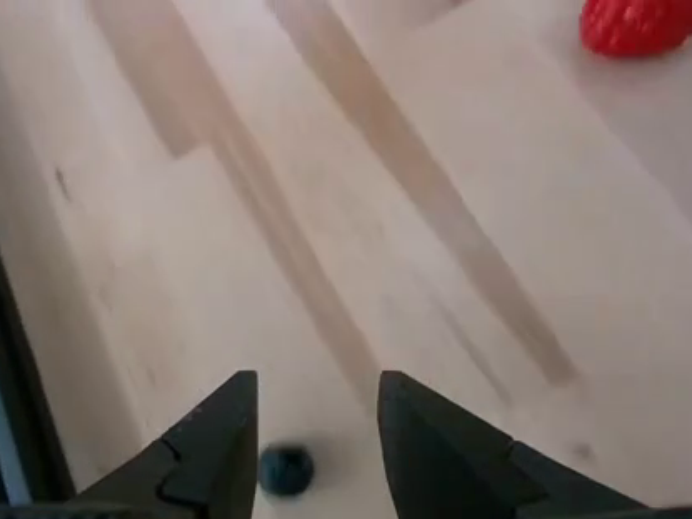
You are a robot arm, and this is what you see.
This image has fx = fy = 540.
### Within the frame, could more equal-width items be lined up side by side to the right of the red toy strawberry at (641, 25) than to its left?
no

### I want to add a text label beside the red toy strawberry at (641, 25) on its side away from the gripper. Should it go to the left or right of the red toy strawberry at (641, 25)?
right

